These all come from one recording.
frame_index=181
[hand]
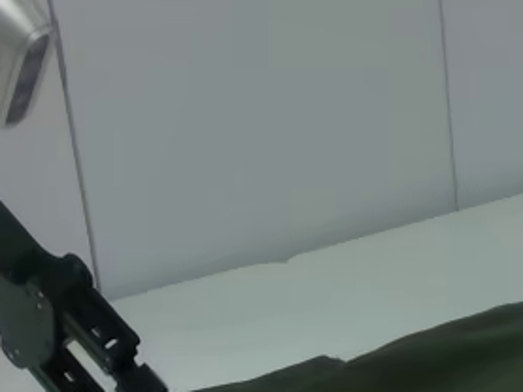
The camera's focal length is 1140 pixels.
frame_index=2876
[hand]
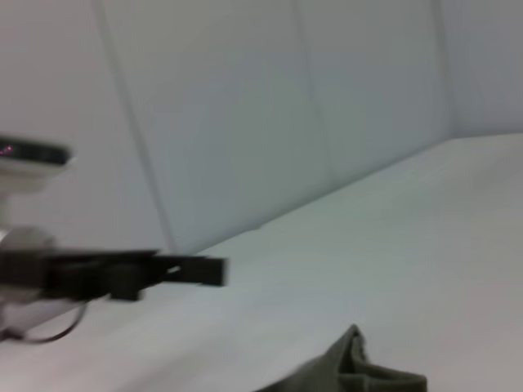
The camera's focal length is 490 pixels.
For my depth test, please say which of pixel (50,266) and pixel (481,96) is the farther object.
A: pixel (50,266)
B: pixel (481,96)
B

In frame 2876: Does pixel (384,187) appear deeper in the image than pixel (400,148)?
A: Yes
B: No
B

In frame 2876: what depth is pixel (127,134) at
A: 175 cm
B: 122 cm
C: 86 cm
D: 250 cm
C

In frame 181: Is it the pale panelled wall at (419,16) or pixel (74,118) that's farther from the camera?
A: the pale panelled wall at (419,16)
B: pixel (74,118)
A

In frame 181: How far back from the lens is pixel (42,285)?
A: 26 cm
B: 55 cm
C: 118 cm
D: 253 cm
B

